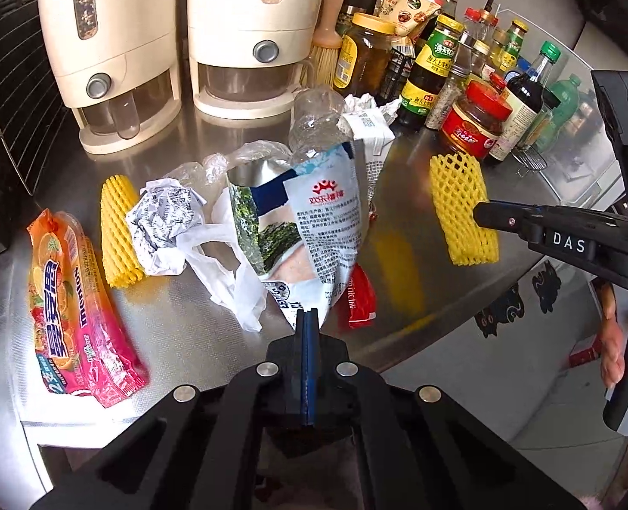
Given the surface at (490, 235) and the surface at (263, 41), the farther one from the lens is the surface at (263, 41).
The estimated distance from the surface at (508, 139) to the surface at (121, 412) is 21.7 inches.
From where the picture was taken, the surface at (227, 136) is about 10.4 inches away.
The range from the camera to the surface at (345, 421) is 2.6 inches.
The photo places the surface at (508, 139) at a depth of 11.9 inches.
Seen from the camera, the surface at (194, 235) lies at a depth of 6.0 inches.
